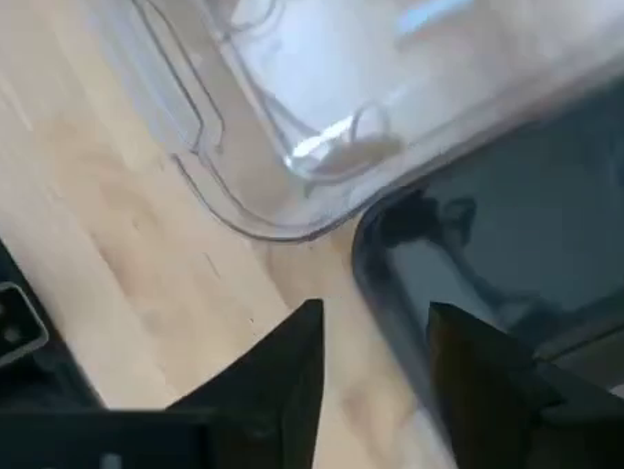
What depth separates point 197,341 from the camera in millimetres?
294

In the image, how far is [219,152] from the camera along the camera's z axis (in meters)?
0.273

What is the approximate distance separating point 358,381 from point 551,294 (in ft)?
0.425

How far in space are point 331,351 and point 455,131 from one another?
15.2cm

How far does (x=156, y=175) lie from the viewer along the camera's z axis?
281 mm

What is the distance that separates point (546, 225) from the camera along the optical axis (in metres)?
0.252

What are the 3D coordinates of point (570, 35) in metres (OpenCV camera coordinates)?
(0.141, -0.109, 0.235)

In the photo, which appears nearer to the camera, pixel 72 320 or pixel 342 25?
pixel 342 25

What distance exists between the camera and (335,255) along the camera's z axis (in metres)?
0.272

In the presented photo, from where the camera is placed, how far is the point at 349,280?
0.897 feet

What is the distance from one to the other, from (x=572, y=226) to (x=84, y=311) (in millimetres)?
310

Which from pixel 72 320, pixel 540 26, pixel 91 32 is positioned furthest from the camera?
pixel 72 320

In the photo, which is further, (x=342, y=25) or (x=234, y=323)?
(x=234, y=323)

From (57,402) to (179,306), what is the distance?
10.2 centimetres

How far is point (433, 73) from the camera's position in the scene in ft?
0.814

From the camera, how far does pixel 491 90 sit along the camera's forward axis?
0.245 metres

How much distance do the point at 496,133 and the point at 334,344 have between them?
159 millimetres

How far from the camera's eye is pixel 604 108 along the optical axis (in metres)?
0.238

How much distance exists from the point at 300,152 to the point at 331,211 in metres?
0.039

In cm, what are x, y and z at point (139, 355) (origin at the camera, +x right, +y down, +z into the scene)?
(-11.3, 8.0, 30.2)

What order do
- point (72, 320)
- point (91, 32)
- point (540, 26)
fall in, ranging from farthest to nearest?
1. point (72, 320)
2. point (91, 32)
3. point (540, 26)

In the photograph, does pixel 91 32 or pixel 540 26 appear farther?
pixel 91 32

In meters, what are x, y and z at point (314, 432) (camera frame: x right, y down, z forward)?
(0.001, 0.040, 0.089)
